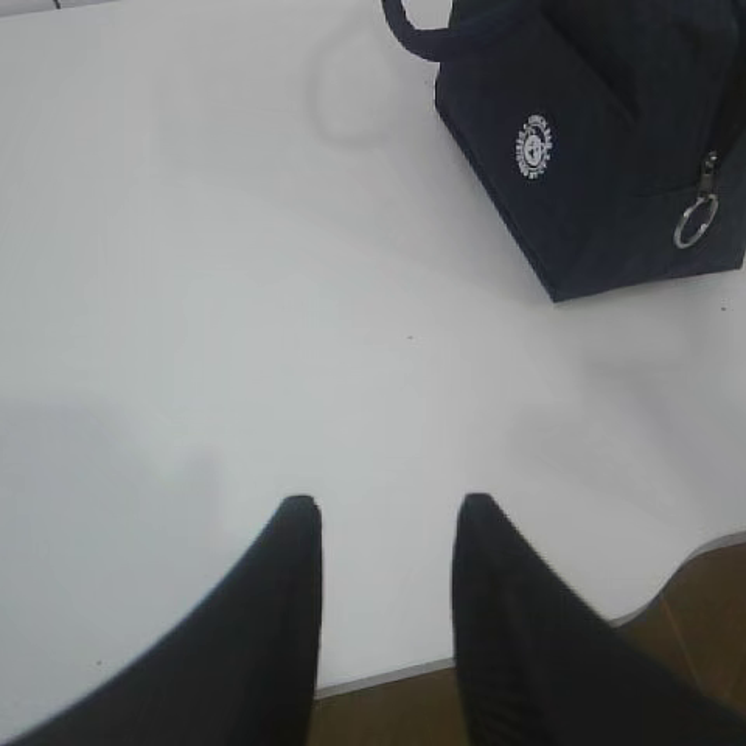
Which way is the white logo near x=533, y=148 from the fingertips, left or right, and how far? 90 millimeters right
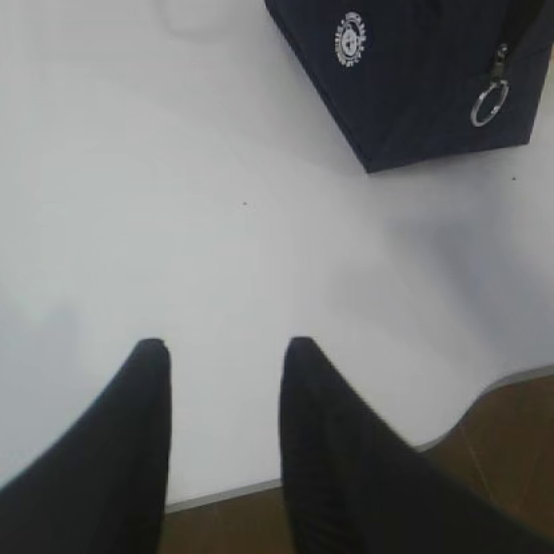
Which way is the white logo near x=350, y=40 from the fingertips, left or right, and how far? 90 millimeters right
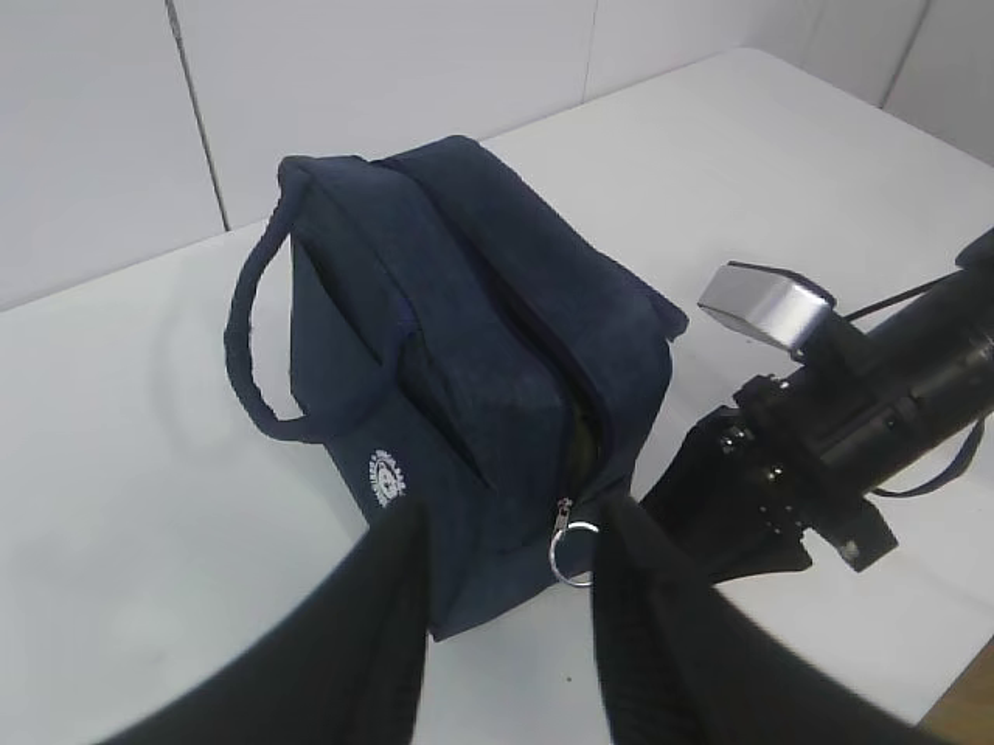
Which way is the bag near x=482, y=368 from the fingertips, left or right, and how far? 10 millimeters left
